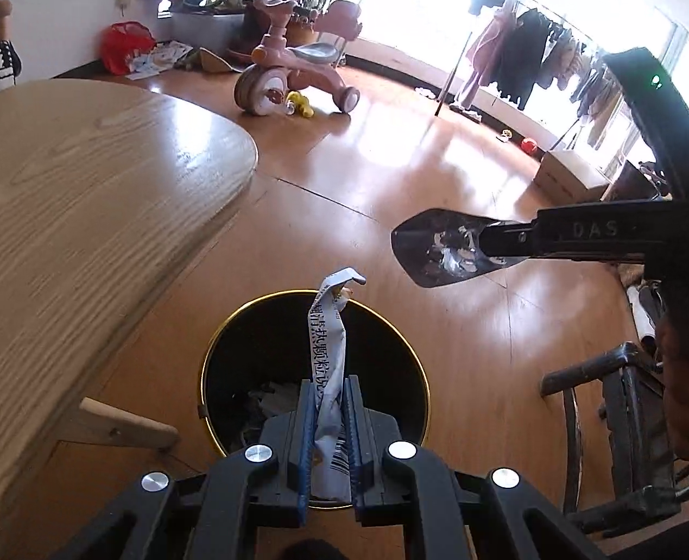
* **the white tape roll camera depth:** Not in view
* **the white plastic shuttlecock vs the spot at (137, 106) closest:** White plastic shuttlecock not found
